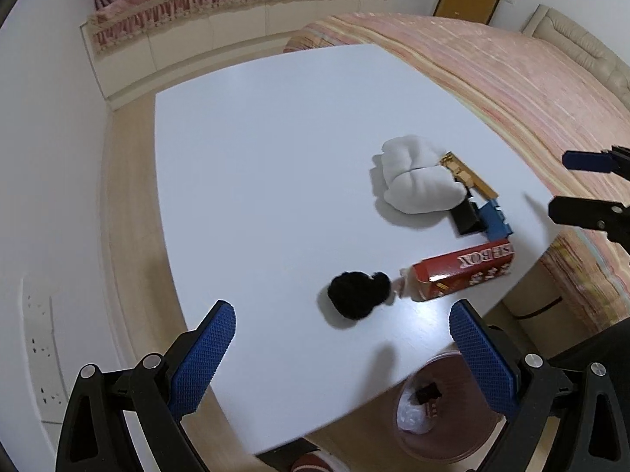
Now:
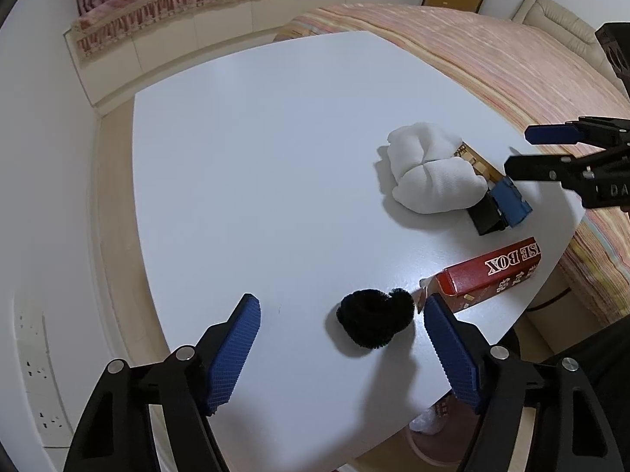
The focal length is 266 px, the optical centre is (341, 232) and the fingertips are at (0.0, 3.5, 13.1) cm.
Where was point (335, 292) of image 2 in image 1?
[326, 273]
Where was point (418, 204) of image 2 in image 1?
[404, 205]
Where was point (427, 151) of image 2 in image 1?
[414, 160]
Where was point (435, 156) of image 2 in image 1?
[421, 165]
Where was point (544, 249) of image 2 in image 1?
[518, 250]
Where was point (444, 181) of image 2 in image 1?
[427, 186]
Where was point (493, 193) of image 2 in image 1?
[475, 199]
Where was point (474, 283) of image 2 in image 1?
[447, 274]
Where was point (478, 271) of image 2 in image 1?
[452, 264]
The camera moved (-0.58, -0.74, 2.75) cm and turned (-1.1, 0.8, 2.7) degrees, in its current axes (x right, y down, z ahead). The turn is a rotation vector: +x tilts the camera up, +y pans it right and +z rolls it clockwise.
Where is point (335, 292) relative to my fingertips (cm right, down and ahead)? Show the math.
Same point in image 1: (326, 273)
Lens distortion: small
Without the rotation = (326, 273) rotated by (1.1, -0.8, -2.7) degrees = (324, 269)
Disparity in y = 269 - 292 = -23 px
Pixels from centre = 269 - 232 = 37 px
Depth = (focal length * move down - pixels from centre * move ahead) / disparity = (266 * (-0.74) - 37 * 2.75) / (-23) = (-196.84 - 101.75) / (-23) = -298.59 / (-23) = 13.0 cm
Right of the camera = (x - centre x) * depth / focal length = (335 - 341) * 13.0 / 266 = -0.3 cm
Down from the camera = (y - centre y) * depth / focal length = (292 - 232) * 13.0 / 266 = 2.9 cm
Offset = (right, down, depth) - fingertips = (-0.3, 2.9, 13.0) - (0.0, 3.5, 13.1) = (-0.3, -0.6, -0.1) cm
Between the fingers? yes
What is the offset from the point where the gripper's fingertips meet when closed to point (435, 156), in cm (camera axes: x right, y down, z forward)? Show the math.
Same point in image 1: (421, 165)
Lens distortion: too large to triangulate
Depth by eye ~ 14.0 cm
Right of the camera ~ 5.3 cm
Down from the camera ~ -4.3 cm
Offset = (right, down, depth) - fingertips = (5.3, -4.3, 14.0) - (0.0, 3.5, 13.1) = (5.3, -7.8, 0.9) cm
Between the fingers? no
